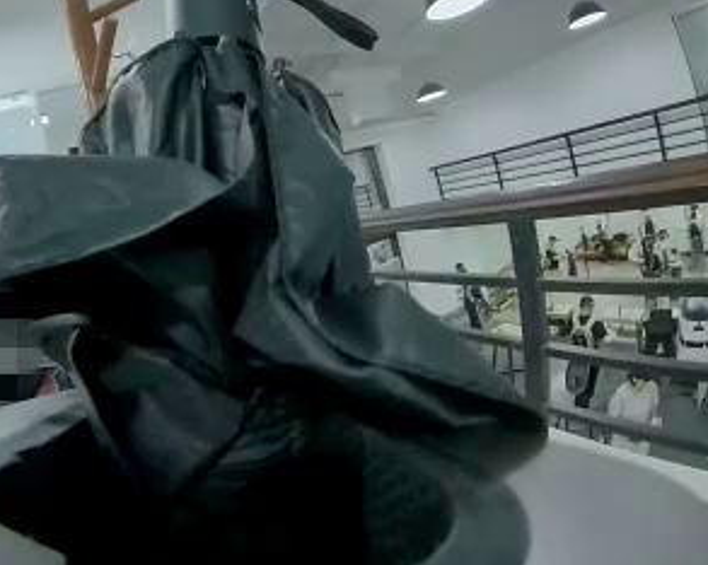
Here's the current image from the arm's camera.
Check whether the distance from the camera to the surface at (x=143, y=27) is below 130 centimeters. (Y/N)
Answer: N.
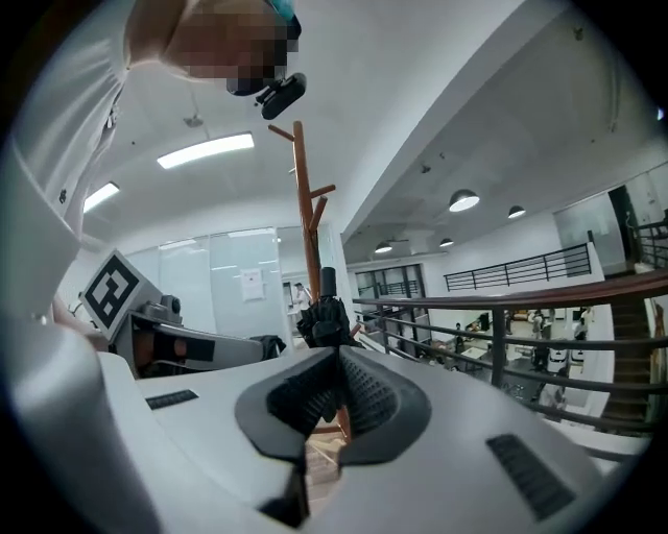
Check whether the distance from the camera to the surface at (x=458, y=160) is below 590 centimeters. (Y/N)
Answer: Y.
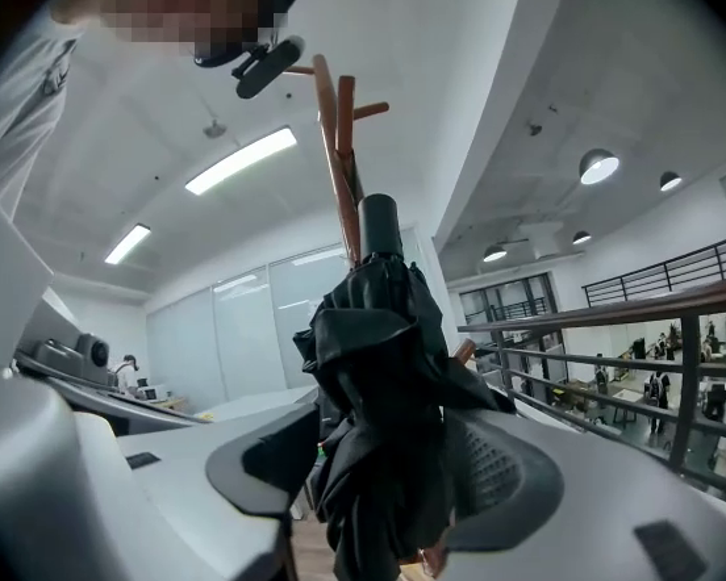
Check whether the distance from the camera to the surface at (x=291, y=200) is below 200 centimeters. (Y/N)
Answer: N.
